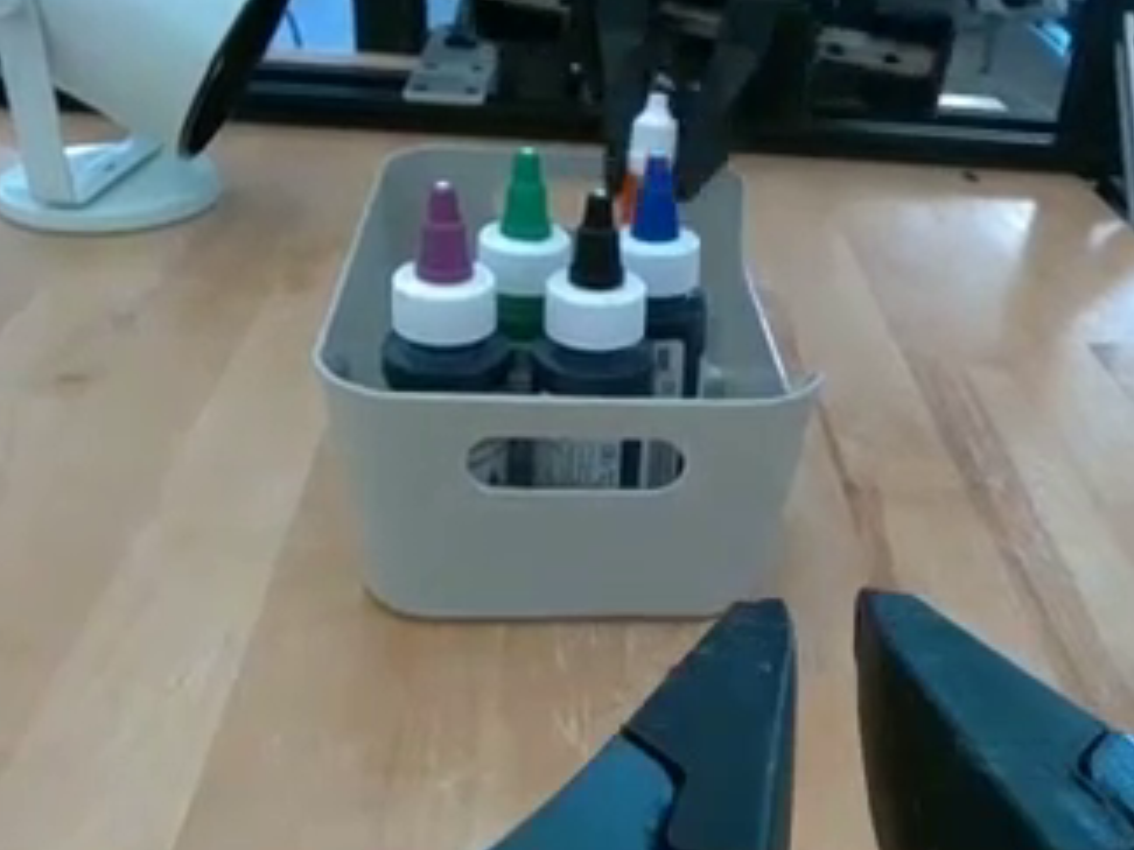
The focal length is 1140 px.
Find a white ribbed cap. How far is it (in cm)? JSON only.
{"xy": [596, 320], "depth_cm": 30.0}
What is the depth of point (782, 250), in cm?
59.9
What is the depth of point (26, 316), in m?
0.464
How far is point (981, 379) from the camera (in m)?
0.498
